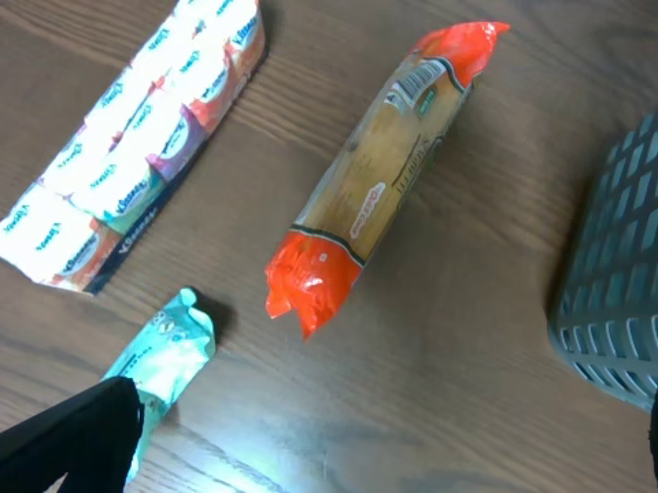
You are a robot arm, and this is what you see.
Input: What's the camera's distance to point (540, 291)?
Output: 376 millimeters
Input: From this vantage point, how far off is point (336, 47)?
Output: 424 millimeters
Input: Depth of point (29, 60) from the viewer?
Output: 412 millimeters
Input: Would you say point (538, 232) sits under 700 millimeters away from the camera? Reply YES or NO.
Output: YES
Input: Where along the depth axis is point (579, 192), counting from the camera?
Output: 397 millimeters
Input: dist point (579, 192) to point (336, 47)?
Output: 265 millimeters
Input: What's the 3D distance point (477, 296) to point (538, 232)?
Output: 83 millimeters
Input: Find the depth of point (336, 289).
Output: 314 millimeters
